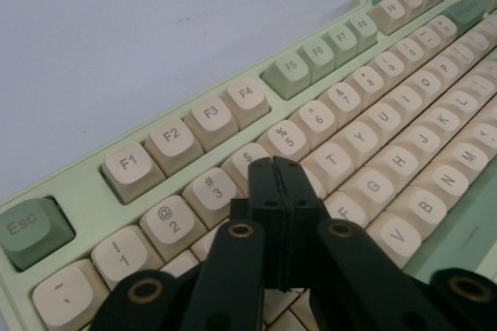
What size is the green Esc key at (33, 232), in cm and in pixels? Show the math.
Real span: about 1.9 cm
Endpoints: (16, 205), (48, 254)
Span in the image = sqrt((48 - 16)^2 + (254 - 205)^2) = 59 px
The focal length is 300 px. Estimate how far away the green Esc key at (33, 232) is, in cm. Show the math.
Depth = focal length * real span / span in the image = 300 * 1.9 / 59 = 9.7 cm
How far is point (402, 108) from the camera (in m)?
0.14
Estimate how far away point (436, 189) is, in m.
0.12
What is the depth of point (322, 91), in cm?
14.8
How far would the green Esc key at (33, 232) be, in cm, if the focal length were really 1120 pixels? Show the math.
Depth = focal length * real span / span in the image = 1120 * 1.9 / 59 = 36.1 cm
